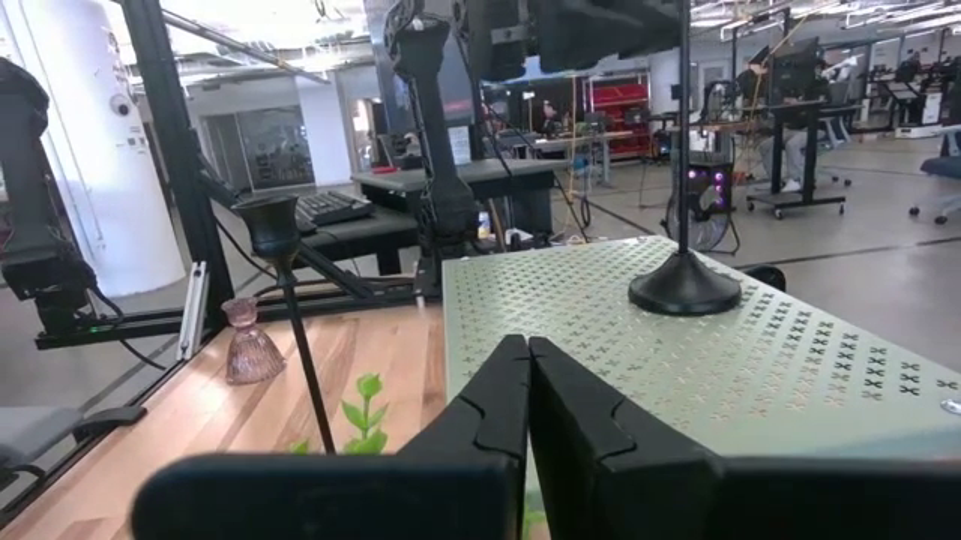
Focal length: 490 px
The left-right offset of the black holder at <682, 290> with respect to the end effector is 11.0 cm right.
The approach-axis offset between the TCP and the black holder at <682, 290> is 17.8 cm.
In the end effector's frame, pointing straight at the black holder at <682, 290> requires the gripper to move down.
